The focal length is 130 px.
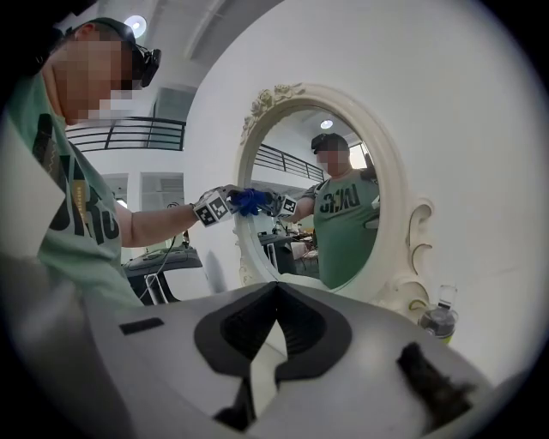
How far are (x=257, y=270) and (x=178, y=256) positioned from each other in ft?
1.897

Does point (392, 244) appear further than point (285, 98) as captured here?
No

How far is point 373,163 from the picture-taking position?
172 millimetres

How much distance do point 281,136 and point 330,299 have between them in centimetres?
41.1

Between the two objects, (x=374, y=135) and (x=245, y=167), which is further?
(x=245, y=167)

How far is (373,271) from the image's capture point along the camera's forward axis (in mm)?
184

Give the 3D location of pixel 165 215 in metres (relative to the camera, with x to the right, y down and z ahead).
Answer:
(-0.331, -0.012, 0.321)

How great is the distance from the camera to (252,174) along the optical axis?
0.460 meters

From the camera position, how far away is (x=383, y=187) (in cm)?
16.4

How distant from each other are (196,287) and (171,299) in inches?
6.67

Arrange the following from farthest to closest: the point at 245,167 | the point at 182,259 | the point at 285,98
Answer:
the point at 182,259
the point at 245,167
the point at 285,98

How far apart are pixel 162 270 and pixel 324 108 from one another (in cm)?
91.6

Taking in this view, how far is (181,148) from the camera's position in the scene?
211.2 cm

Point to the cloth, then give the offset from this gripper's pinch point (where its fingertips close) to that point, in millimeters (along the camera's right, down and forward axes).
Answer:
[250, 201], offset (-83, -113, 325)

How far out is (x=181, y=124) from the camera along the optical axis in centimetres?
208.0

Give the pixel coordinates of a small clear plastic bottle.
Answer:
[440, 319]

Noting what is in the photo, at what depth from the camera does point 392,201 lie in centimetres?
15.7

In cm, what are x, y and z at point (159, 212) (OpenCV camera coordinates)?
(-35.6, -2.2, 31.5)

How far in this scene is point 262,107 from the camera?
322 mm
